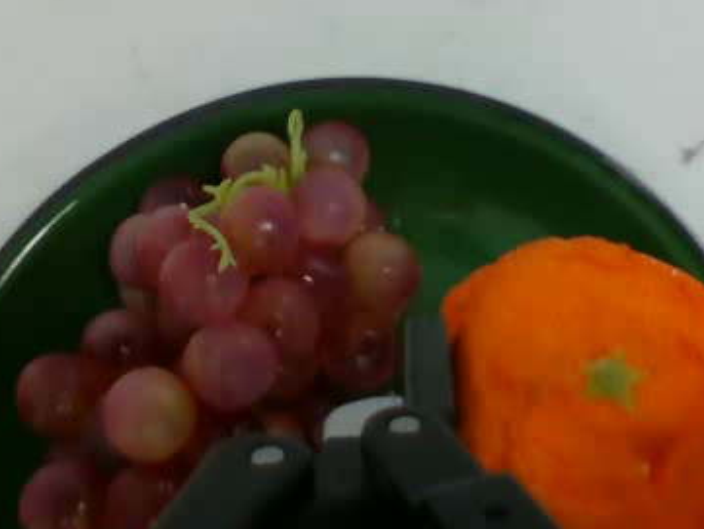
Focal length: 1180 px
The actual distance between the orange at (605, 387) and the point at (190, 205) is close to 165 mm.
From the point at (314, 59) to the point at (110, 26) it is 65 mm.
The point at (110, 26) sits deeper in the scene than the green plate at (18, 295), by 54 mm.
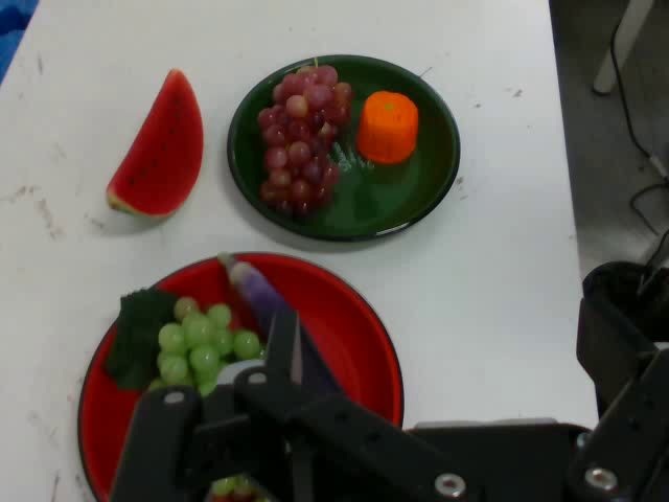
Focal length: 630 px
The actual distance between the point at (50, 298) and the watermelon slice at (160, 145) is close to 163 mm.
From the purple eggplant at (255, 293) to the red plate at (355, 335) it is 89 mm.
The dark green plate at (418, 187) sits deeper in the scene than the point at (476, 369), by 82 mm.
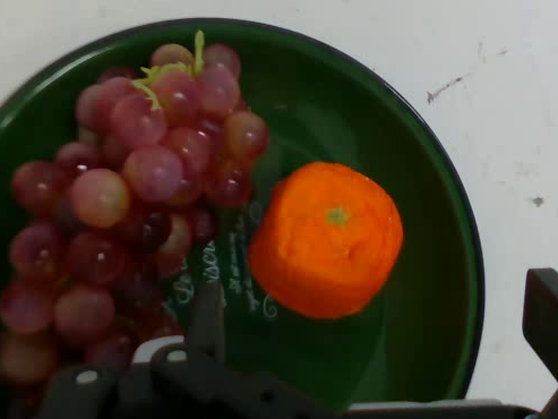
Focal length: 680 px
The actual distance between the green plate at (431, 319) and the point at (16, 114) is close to 193 mm.
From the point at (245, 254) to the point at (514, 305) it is 124 mm.
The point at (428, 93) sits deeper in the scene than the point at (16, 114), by 59 mm.
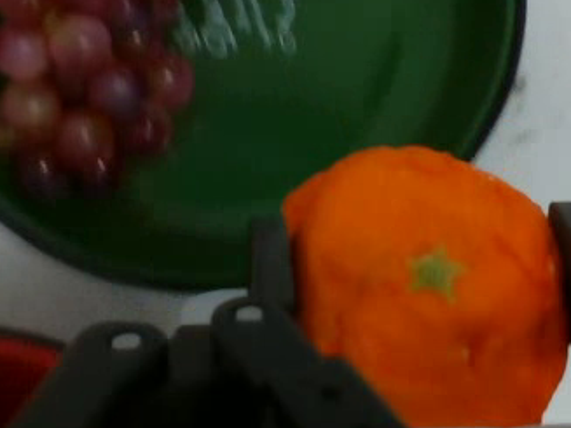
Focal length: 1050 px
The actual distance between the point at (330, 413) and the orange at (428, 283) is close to 63 mm.
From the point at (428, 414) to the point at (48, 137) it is 223 mm.
